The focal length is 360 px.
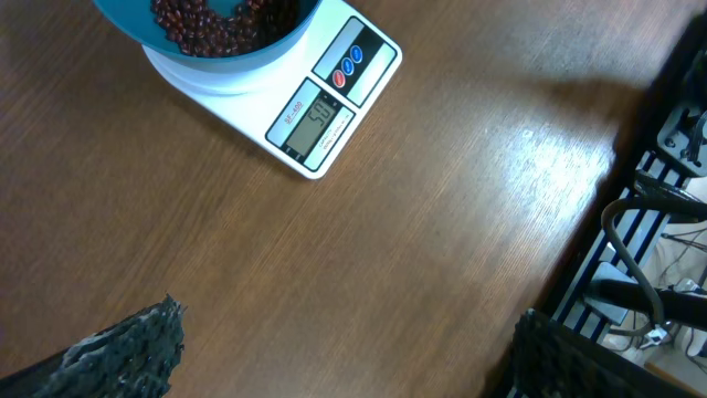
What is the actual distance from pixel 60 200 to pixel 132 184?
60mm

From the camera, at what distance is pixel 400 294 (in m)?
0.35

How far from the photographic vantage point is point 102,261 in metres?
0.31

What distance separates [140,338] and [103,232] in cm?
29.3

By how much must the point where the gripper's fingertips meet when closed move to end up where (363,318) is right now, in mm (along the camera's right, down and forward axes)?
(10, 79, 245)

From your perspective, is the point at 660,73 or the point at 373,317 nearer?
the point at 373,317

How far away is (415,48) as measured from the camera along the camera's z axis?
1.179 feet

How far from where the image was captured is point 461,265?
0.36m

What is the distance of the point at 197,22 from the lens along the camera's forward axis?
0.29 m

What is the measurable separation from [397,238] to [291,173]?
0.390 feet

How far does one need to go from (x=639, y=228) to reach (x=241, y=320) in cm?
40.2

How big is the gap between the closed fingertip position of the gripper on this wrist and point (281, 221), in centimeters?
24.8

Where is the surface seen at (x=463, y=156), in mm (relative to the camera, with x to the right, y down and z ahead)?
(110, -44, 361)

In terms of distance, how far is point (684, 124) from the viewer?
36.8cm

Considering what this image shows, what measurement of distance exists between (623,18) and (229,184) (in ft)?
1.51

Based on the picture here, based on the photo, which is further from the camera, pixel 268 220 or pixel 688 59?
pixel 688 59

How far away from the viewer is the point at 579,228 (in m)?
0.38

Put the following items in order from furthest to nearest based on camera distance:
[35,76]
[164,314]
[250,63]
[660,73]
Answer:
[660,73] → [35,76] → [250,63] → [164,314]

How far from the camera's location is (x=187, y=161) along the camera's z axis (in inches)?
12.78

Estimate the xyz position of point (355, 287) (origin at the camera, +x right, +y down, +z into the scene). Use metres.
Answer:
(0.001, 0.084, 0.340)

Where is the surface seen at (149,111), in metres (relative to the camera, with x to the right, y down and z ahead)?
(-0.185, -0.080, 0.322)

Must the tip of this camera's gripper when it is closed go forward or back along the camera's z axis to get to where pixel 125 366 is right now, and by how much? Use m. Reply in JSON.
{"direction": "back", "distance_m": 0.023}

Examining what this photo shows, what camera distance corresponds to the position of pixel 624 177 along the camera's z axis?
14.99 inches

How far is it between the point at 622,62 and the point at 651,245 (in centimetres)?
20.2

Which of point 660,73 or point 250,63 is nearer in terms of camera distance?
point 250,63

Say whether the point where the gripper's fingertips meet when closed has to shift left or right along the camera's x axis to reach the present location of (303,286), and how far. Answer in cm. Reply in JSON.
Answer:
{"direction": "left", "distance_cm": 4.6}

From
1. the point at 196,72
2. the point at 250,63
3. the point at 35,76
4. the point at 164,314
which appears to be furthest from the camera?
the point at 35,76
